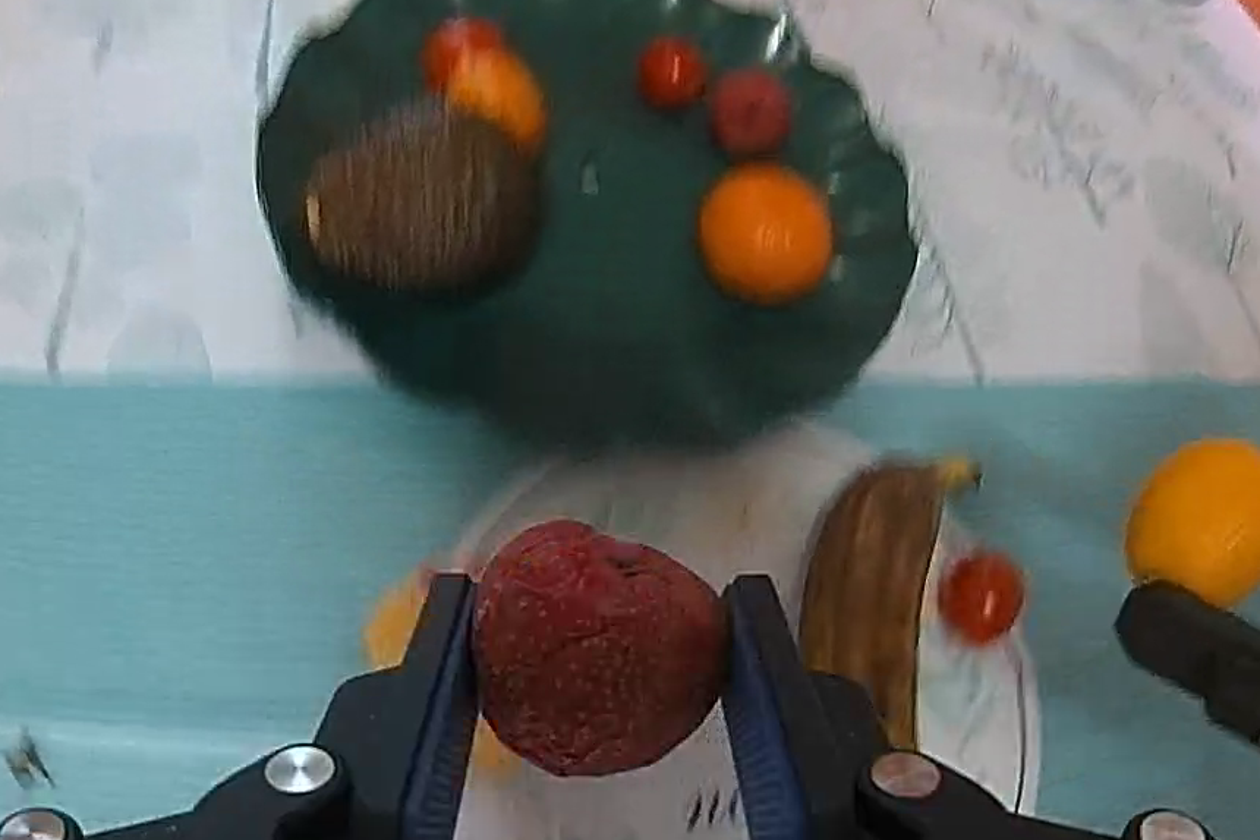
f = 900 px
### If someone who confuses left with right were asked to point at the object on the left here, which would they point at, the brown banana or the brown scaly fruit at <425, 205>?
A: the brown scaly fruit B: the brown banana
B

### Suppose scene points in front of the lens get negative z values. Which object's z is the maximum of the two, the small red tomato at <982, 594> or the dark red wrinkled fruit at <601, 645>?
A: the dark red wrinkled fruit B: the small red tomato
A

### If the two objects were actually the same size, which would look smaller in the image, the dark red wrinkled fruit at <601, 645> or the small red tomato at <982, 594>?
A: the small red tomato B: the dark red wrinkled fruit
A

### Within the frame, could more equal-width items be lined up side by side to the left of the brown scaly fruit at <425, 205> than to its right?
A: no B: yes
A

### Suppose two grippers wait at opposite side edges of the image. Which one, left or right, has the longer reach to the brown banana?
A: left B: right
A

